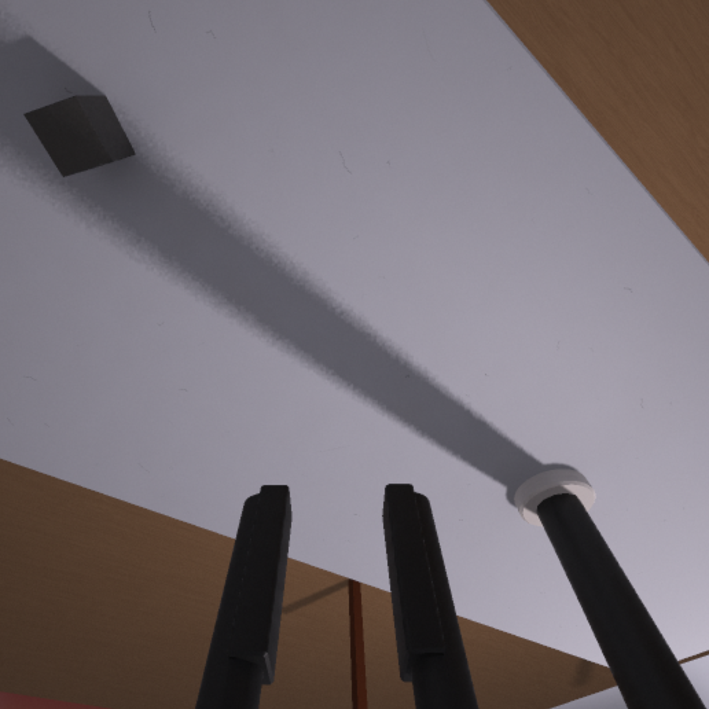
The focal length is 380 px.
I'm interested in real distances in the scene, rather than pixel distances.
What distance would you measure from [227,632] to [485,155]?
0.298 metres

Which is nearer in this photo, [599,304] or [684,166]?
[599,304]

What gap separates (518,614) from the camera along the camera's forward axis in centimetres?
68.1

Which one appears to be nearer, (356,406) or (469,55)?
(469,55)

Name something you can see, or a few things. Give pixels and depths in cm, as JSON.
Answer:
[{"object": "cube", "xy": [80, 133], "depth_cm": 22.0}]

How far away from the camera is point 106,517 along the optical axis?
1.748 metres

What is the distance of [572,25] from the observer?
85.0 centimetres

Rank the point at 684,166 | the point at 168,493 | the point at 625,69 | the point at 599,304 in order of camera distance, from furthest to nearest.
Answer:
the point at 684,166 > the point at 625,69 > the point at 168,493 > the point at 599,304

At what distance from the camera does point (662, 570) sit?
2.011ft

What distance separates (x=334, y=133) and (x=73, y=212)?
0.198 meters

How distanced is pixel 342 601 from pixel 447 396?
2389 mm

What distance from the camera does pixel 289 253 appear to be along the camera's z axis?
0.986ft

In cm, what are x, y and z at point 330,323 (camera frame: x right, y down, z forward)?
(-2.1, -2.8, 33.8)

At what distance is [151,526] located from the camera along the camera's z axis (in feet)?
5.920

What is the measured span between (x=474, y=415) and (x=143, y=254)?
1.127 feet

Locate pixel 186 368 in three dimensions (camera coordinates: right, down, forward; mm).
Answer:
(-159, 13, 357)

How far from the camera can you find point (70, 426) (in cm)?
39.0

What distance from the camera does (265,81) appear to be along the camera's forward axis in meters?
0.239
